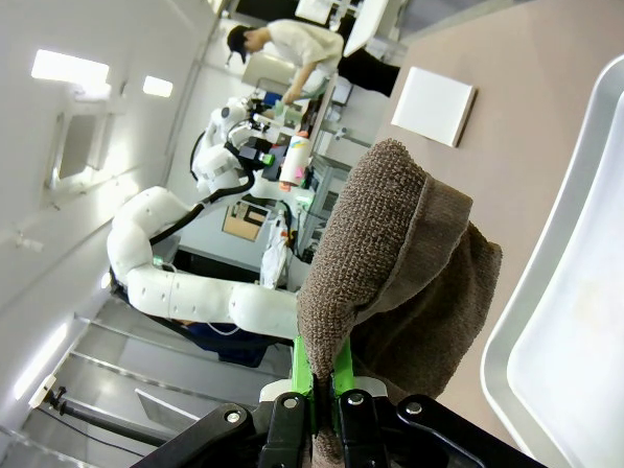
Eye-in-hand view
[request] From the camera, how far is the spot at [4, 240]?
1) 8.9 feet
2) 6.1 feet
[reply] 2
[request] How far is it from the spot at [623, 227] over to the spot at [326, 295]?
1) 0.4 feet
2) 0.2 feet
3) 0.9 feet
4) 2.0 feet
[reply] 3
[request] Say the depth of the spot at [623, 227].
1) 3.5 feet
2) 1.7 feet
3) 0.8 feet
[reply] 3
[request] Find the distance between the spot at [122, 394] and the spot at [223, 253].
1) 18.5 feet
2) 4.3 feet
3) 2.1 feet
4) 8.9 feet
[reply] 4
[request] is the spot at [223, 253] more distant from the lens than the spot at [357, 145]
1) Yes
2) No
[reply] 1
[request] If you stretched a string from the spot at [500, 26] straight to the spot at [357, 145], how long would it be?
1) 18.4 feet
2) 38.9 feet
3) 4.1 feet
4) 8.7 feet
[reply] 4
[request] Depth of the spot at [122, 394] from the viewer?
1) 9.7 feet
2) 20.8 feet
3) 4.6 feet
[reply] 1
